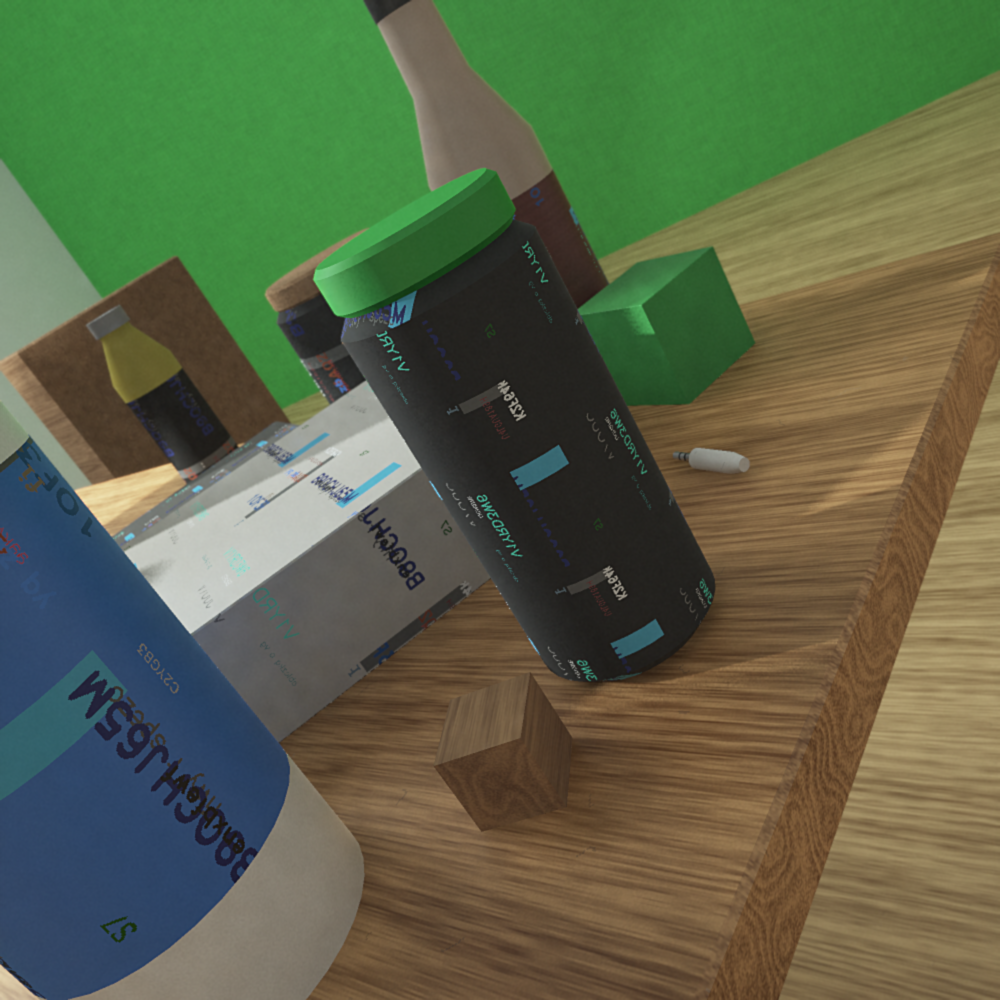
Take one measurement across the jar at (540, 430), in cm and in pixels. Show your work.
Physical size ≈ 6.0 cm
Edge pixels: (437, 492), (615, 385)
Size in pixels = √((615 − 437)² + (492 − 385)²) = 208 px
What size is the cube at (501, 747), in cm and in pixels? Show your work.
Physical size ≈ 3.8 cm
Edge pixels: (481, 689), (526, 818)
Size in pixels = √((526 − 481)² + (818 − 689)²) = 137 px
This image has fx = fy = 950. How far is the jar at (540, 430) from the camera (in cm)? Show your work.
Distance from the camera = focal length × physical size ÷ size in pixels = 950 × 6.0 ÷ 208 = 27.4 cm
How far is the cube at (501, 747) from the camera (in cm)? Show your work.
Distance from the camera = focal length × physical size ÷ size in pixels = 950 × 3.8 ÷ 137 = 26.4 cm
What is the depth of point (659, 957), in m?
0.21
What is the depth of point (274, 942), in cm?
24.6
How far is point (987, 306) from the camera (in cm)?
39.5
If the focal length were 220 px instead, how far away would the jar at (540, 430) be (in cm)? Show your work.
Distance from the camera = focal length × physical size ÷ size in pixels = 220 × 6.0 ÷ 208 = 6.3 cm
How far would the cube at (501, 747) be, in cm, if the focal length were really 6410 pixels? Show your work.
Distance from the camera = focal length × physical size ÷ size in pixels = 6410 × 3.8 ÷ 137 = 177.8 cm
